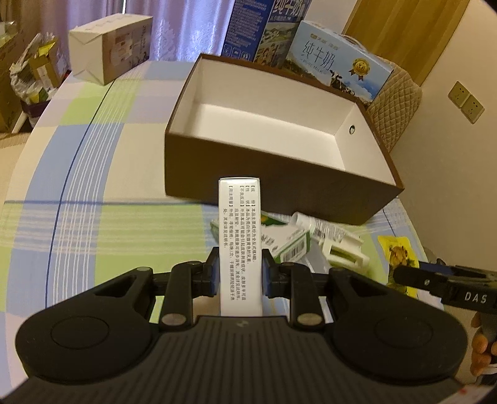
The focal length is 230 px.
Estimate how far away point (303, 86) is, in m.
0.416
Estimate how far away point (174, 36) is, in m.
1.070
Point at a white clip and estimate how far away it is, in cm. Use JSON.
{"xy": [345, 256], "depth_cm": 31.6}
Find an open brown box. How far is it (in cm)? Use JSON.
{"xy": [280, 193], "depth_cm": 30.6}
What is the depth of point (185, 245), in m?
0.290
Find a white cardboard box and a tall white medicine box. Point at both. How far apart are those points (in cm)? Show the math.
White cardboard box: pixel (109, 59), depth ≈ 38.5 cm
Tall white medicine box: pixel (239, 236), depth ≈ 13.0 cm
Offset across the image ≈ 44.2 cm
Depth offset = 38.5 - 13.0 = 25.5 cm
Total distance = √(offset across the image² + depth offset²) = √(44.2² + 25.5²) = 51.0 cm
